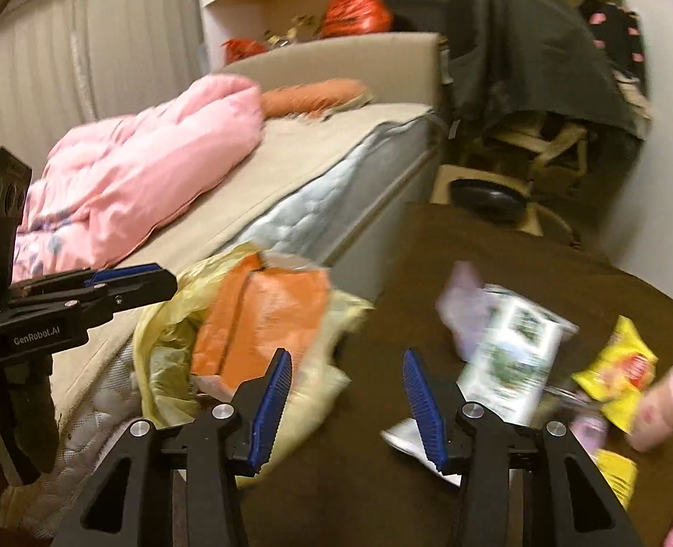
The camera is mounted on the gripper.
In this image, the depth of the green-white wrapper at 512,357 is roughly 17.0 centimeters.
The distance from the camera to the packet at 263,323 is 24.5 centimeters.
Measured from the camera, the table at 347,508 is 13.5 centimeters away.
